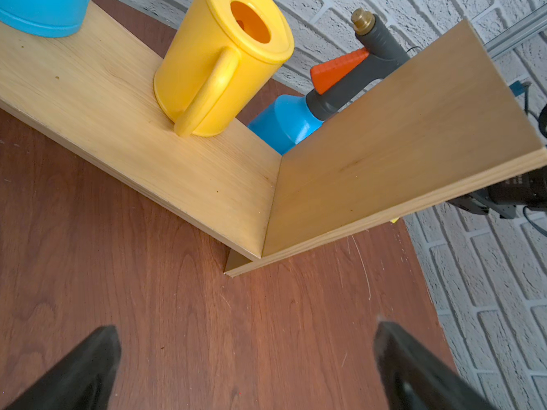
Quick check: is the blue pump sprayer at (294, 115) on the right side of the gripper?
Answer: yes
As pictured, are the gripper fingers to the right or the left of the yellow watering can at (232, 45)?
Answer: right
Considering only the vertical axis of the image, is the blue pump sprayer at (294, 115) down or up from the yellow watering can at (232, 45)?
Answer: down
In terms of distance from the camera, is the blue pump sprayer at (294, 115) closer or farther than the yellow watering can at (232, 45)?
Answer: farther
